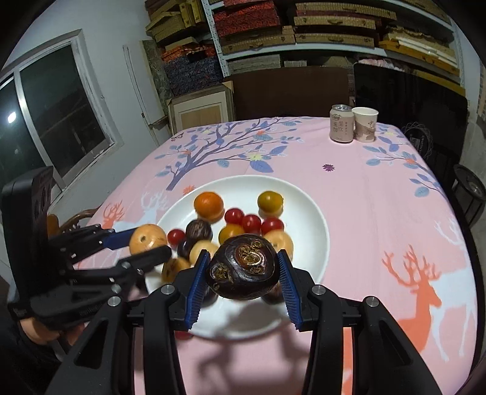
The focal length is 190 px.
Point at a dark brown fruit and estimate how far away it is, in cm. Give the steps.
Location: (241, 267)
Edge pixels: (208, 267), (279, 267)
Apparent size = 279 - 208 = 71 px
Physical size ≈ 4.3 cm
Distance = focal length · physical size / apparent size = 190 · 4.3 / 71 = 11.5 cm
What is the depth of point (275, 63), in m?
1.023
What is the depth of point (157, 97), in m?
1.361
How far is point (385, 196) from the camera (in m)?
0.266
